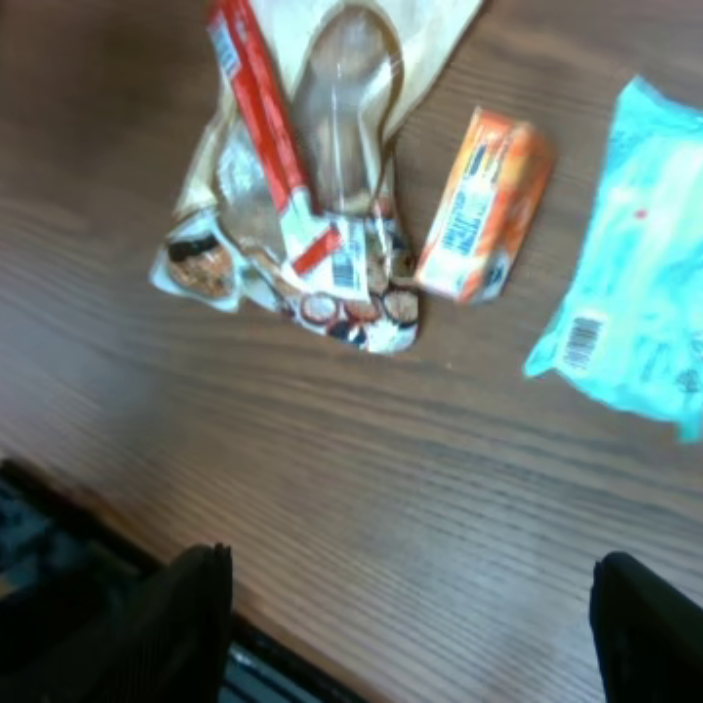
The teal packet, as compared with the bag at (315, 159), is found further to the right in the image.
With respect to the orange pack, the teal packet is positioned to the right in the frame.
